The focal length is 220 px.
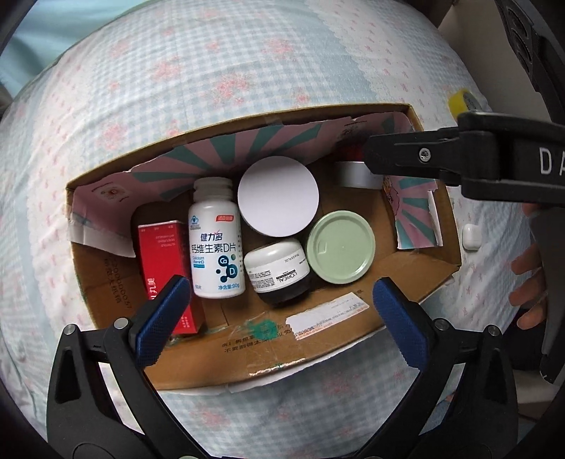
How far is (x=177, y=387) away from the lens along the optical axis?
0.105 metres

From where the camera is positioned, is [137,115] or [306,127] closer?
[306,127]

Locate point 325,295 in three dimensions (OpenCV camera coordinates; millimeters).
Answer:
(40, 74, 193)

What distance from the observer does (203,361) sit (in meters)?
0.136

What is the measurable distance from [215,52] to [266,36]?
0.274 feet

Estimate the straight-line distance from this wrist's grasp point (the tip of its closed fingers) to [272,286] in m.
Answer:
0.044

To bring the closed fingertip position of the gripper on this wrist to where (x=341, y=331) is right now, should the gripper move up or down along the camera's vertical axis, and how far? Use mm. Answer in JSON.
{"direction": "down", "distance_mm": 48}

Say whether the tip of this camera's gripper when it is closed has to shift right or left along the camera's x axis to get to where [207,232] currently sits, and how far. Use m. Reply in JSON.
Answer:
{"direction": "left", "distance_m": 0.060}

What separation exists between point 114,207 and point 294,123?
179 mm

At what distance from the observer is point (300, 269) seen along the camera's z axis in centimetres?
17.8

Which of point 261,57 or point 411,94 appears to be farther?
point 411,94

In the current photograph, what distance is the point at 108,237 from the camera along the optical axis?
0.146 m

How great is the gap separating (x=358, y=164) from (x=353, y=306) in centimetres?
13.1

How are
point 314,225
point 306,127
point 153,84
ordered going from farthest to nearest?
point 153,84, point 314,225, point 306,127

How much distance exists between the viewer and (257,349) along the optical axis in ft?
0.466

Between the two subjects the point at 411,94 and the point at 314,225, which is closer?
the point at 314,225

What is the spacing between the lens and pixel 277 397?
197 millimetres

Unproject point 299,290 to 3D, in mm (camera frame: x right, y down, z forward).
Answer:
(15, 62, 177)

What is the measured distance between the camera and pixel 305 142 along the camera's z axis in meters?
0.176

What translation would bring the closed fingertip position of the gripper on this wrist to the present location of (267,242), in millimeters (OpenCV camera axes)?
(-15, -8, 88)

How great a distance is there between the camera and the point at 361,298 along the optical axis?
6.64 inches

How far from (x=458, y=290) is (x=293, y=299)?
0.925 ft

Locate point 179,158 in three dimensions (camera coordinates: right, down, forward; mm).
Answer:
(-76, -43, 145)

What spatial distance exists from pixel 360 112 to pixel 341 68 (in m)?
0.169

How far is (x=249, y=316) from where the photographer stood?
21.0 centimetres

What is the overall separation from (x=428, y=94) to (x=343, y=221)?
1.060ft

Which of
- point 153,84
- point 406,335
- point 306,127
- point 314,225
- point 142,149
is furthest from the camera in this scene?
point 153,84
